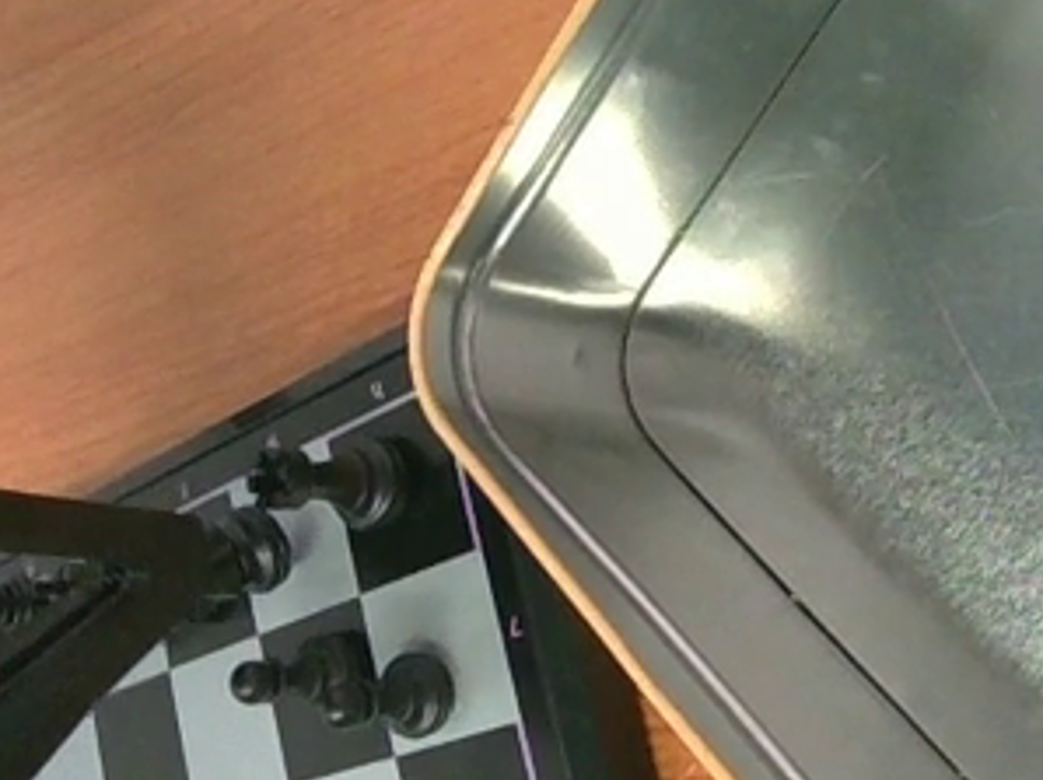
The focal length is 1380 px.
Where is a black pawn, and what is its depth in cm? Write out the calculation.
Pixel: (365, 473)
Opposite edges: (253, 484), (407, 484)
Span in the image = 407 - 253 = 154 px
Actual span ~ 2.8 cm
Depth = focal length * actual span / span in the image = 1380 * 2.8 / 154 = 25.1 cm
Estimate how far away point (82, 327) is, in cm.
35.0
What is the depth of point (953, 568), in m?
0.211
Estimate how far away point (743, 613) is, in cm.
20.6
